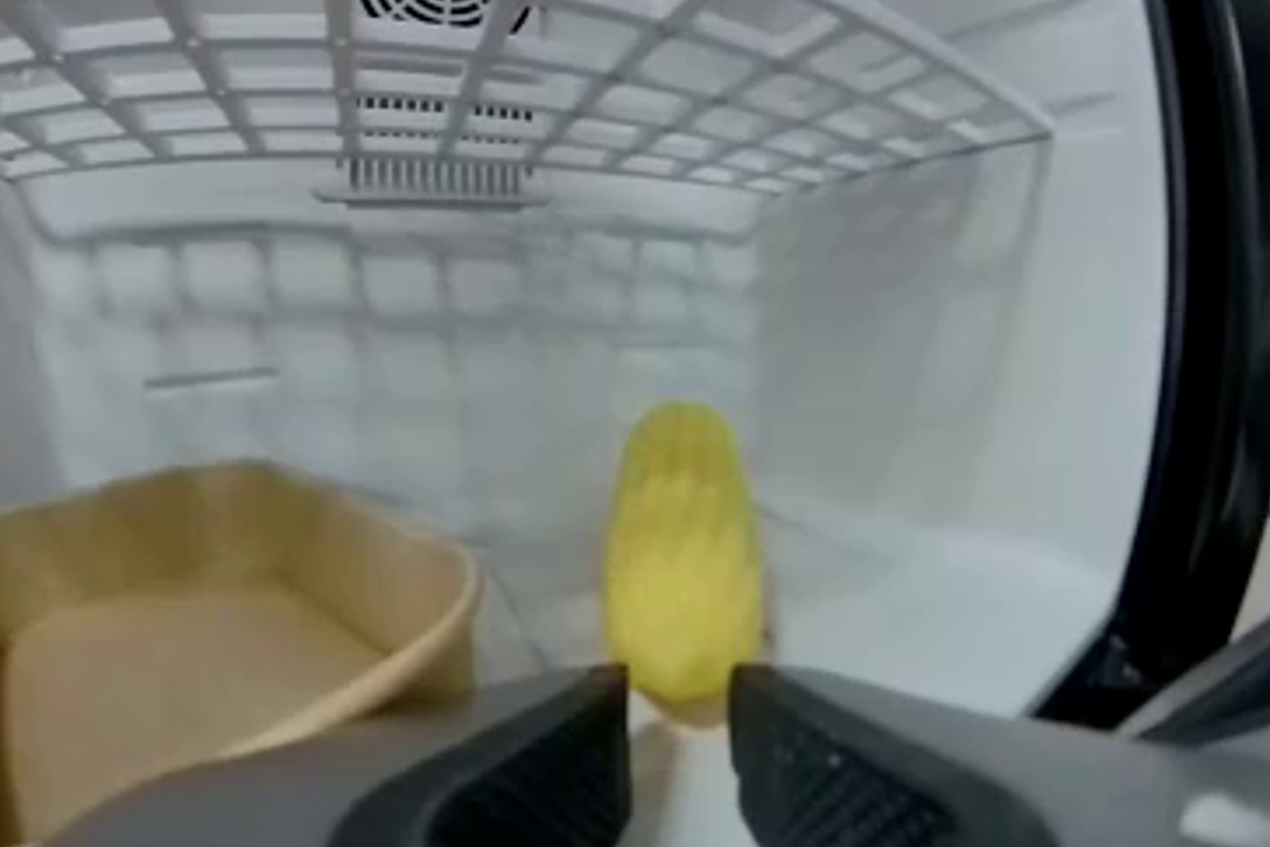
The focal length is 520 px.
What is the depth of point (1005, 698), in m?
0.120
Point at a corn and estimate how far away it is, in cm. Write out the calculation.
Position in the image: (683, 547)
Opposite edges: (603, 565), (760, 565)
Span in the image = 760 - 603 = 157 px
Real span ≈ 4.2 cm
Distance = focal length × real span / span in the image = 520 × 4.2 / 157 = 13.9 cm
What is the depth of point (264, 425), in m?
0.192
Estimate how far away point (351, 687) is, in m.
0.072
